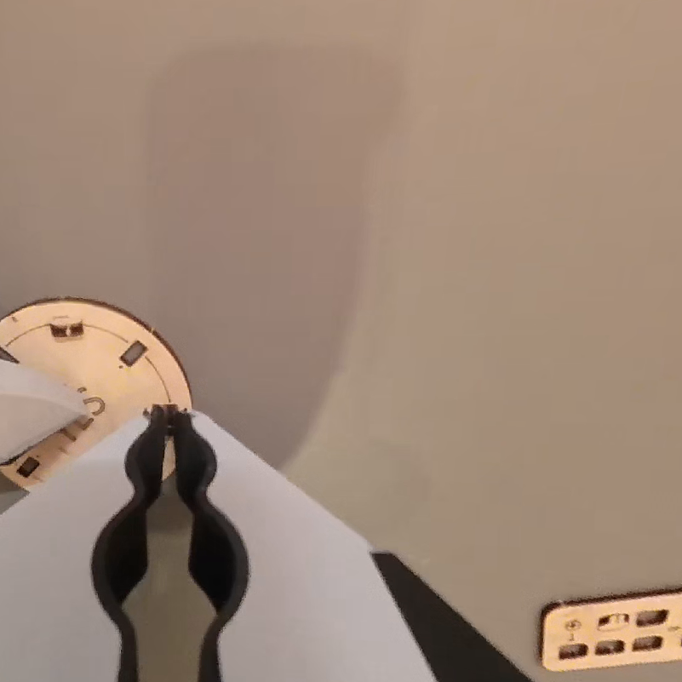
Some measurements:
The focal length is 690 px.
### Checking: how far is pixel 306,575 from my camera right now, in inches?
Pixel 306,575 has a depth from the camera of 3.4 in.

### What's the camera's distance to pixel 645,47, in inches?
In this image, the depth of pixel 645,47 is roughly 5.6 in.

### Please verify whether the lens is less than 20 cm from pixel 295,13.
yes

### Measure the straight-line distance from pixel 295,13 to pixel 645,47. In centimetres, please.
As the crow flies, pixel 295,13 to pixel 645,47 is 5.8 cm.

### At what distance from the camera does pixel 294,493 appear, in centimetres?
From the lens, pixel 294,493 is about 10.5 cm away.

